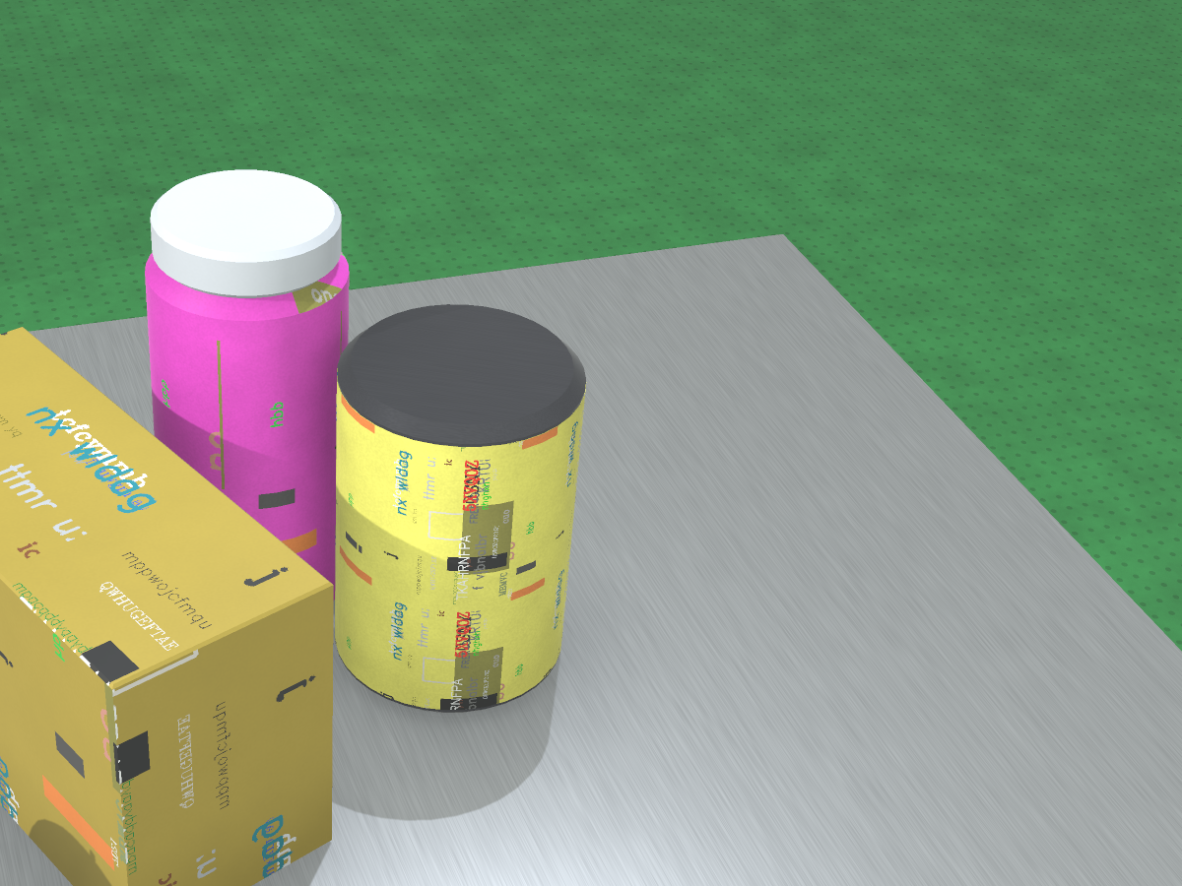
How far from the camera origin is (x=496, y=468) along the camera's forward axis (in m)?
0.552

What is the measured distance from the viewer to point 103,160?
8.829 ft

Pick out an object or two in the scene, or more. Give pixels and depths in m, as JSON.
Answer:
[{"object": "jar", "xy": [252, 346], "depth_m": 0.562}]

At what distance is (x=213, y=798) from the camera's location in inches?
20.18

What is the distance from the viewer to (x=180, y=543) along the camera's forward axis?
1.683ft

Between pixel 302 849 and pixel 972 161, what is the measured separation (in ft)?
8.241

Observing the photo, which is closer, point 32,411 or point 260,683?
point 260,683

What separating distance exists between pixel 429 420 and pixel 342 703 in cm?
11.2

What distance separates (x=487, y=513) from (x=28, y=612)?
0.135 m

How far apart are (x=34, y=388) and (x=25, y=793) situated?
11.7 centimetres

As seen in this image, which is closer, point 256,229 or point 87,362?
point 256,229

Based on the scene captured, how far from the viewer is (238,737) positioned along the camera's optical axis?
50.8 cm

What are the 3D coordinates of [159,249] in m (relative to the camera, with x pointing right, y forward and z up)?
(-0.125, 0.560, 0.056)

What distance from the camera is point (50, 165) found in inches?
104.98

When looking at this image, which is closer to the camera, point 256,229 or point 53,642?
point 53,642

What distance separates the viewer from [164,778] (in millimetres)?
495

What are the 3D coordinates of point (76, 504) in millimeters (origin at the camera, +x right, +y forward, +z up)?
(-139, 523, -17)

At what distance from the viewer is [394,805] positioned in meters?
0.573
